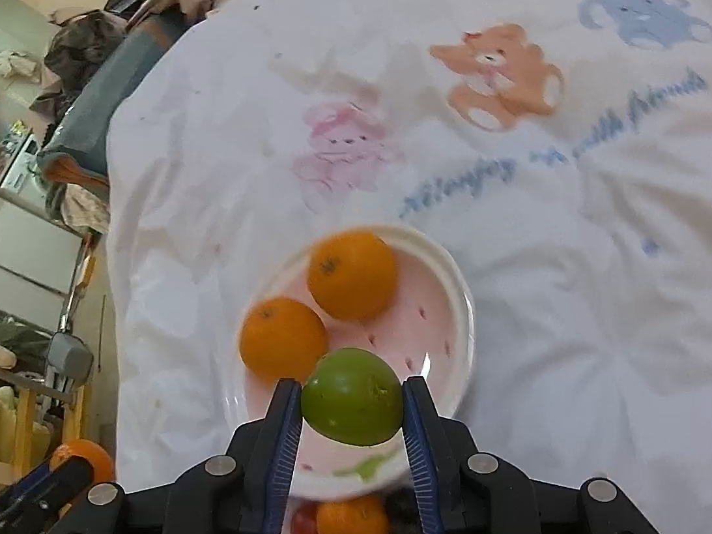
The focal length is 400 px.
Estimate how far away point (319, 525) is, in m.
0.208
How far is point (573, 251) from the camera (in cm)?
21.6
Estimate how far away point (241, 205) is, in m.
0.401
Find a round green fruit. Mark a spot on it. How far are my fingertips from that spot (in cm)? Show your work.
Where the fingertips would meet: at (355, 398), depth ~ 12.9 cm
Round green fruit: at (351, 395), depth ~ 11.5 cm
Ahead = object depth - fingertip depth = 11.5 - 12.9 = -1.4 cm
Right of the fingertips ~ -0.1 cm
Down from the fingertips ~ -0.5 cm
Straight-line distance = sqrt(ahead**2 + right**2 + down**2) = sqrt((-1.4)**2 + (-0.1)**2 + (-0.5)**2) = 1.5 cm
